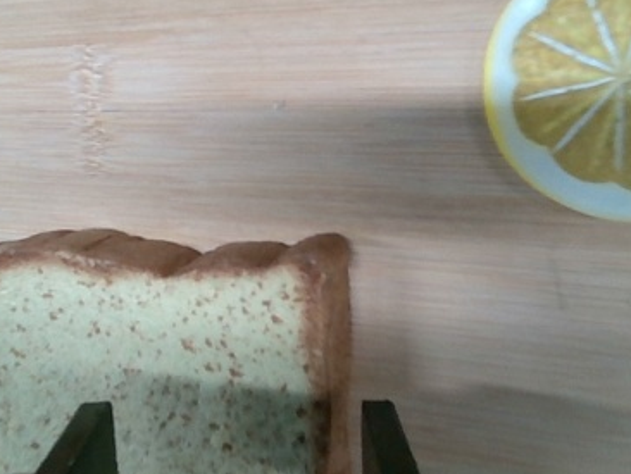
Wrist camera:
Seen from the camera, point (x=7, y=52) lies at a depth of 7.4 in.
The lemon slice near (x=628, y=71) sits 5.4 in from the camera.
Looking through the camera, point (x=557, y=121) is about 5.6 in away.
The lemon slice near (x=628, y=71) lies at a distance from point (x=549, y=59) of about 0.6 in.
